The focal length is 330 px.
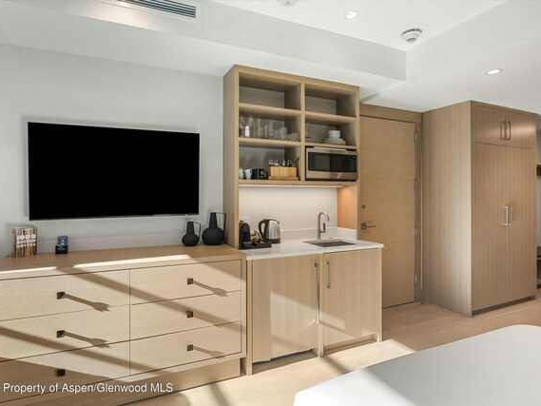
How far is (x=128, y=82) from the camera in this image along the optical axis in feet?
8.44

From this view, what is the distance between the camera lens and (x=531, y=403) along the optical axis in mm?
933

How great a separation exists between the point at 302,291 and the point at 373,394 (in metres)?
1.59

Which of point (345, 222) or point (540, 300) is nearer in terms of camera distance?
point (345, 222)

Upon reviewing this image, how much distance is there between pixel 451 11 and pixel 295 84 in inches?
48.5

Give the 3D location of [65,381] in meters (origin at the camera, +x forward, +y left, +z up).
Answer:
(1.91, 1.19, -1.03)

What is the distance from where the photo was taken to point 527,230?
4.01m

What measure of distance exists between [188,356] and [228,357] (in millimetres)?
283

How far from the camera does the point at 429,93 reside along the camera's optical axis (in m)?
3.23

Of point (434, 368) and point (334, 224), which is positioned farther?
point (334, 224)

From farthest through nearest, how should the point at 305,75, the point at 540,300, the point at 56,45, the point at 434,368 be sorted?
the point at 540,300 > the point at 305,75 > the point at 56,45 > the point at 434,368

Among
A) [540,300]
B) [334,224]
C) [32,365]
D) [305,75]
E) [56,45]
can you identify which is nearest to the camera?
[32,365]

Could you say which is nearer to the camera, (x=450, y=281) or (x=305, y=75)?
(x=305, y=75)

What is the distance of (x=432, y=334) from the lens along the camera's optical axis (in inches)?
122

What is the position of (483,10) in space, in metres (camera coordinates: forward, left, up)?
(2.35, -1.50, 1.36)

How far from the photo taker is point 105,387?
79.6 inches

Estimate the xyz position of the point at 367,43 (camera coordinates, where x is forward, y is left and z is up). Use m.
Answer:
(2.81, -0.82, 1.35)

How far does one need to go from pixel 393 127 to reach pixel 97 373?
3.57m

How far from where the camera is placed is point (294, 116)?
2954 mm

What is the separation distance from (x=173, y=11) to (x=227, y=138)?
0.99m

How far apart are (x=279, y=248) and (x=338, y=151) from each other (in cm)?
106

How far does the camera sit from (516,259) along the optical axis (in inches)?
154

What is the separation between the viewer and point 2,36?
2137 mm
